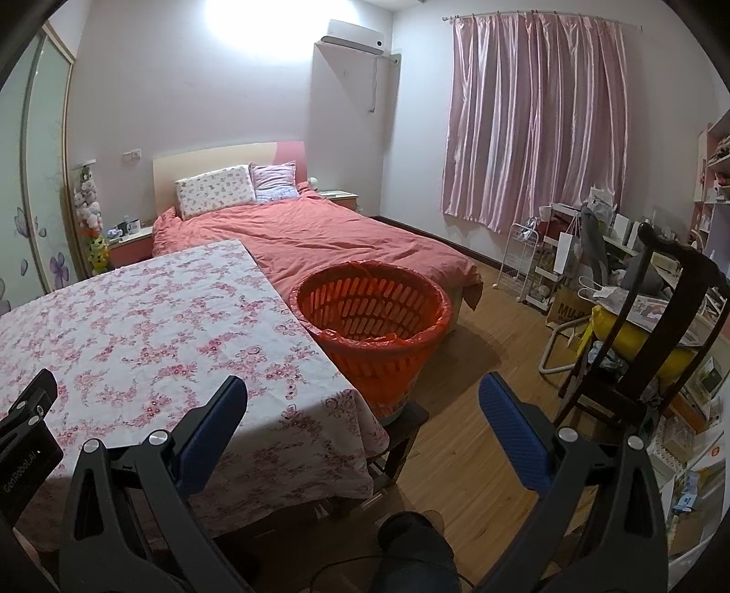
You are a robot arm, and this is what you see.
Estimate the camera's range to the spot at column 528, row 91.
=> around 161 cm
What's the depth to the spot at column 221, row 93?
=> around 178 cm
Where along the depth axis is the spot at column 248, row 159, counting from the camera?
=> around 220 cm
